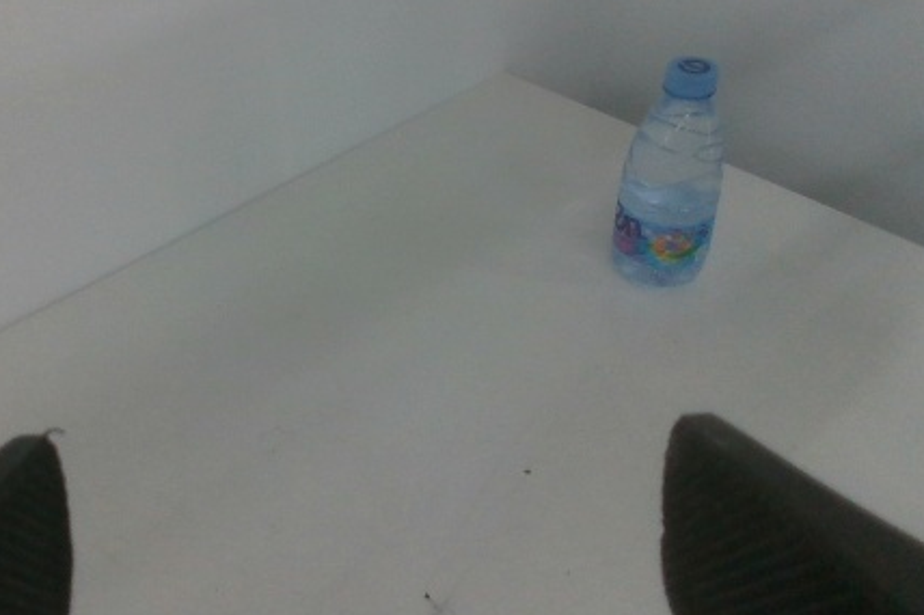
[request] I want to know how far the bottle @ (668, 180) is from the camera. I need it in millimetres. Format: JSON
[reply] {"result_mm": 635}
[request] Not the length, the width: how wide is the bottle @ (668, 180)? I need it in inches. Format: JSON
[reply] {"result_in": 2.5}
